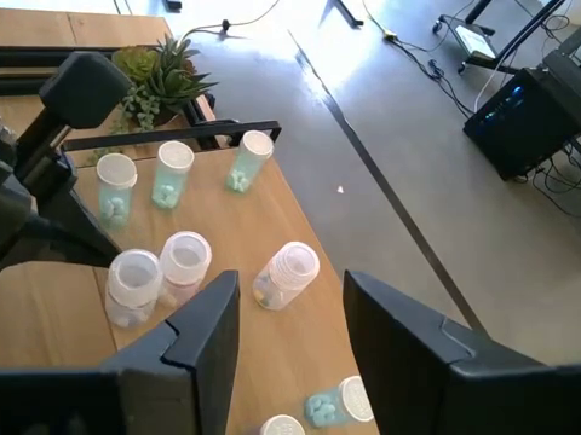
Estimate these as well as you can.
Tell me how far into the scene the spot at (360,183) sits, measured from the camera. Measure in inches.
79.4 in
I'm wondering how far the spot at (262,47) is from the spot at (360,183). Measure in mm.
1035 mm
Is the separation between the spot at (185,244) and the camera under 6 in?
No
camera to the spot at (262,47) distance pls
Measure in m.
2.327 m
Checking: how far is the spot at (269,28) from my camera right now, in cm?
246.7 cm
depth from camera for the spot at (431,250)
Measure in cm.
195.0 cm
